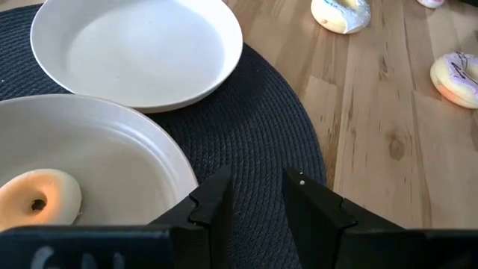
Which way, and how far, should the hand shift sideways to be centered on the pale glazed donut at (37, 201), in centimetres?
For the pale glazed donut at (37, 201): 14.0 cm to the left.

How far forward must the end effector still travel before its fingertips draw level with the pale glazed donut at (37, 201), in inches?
1.3 in ahead.

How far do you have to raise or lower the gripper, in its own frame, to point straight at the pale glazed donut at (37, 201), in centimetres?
The gripper's vertical error to the pale glazed donut at (37, 201), expressed in its own frame, is 3.6 cm down.

